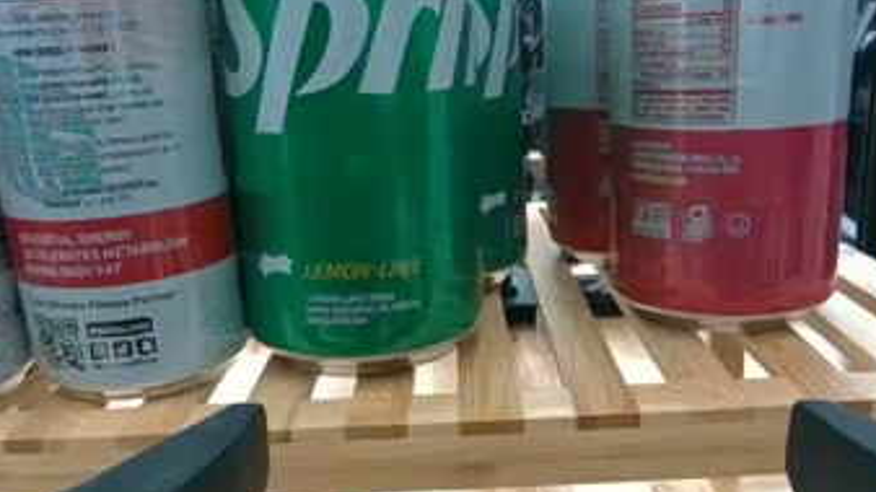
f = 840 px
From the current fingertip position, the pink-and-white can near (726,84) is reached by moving 5.8 cm right, 3.3 cm up and 12.5 cm forward.
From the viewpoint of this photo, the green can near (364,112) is 19.7 cm away.
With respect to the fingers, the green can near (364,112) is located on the left.
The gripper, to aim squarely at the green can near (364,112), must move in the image up.
